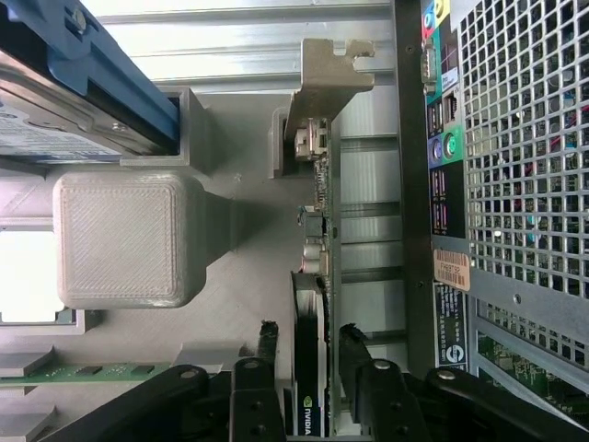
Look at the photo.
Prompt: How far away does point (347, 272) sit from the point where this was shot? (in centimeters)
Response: The camera is separated from point (347, 272) by 22.3 centimeters.

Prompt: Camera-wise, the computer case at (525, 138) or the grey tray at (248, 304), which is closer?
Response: Out of the computer case at (525, 138) and the grey tray at (248, 304), closest to the camera is the computer case.

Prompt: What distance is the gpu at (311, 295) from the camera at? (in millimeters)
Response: Seen from the camera, the gpu at (311, 295) lies at a depth of 143 millimeters.

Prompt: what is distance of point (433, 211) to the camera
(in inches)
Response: Seen from the camera, point (433, 211) lies at a depth of 7.9 inches.

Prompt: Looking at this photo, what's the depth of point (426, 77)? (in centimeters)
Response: The camera sees point (426, 77) at a depth of 19.2 centimeters.

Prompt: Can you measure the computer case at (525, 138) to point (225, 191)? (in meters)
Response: The real-world distance between the computer case at (525, 138) and point (225, 191) is approximately 0.149 meters.

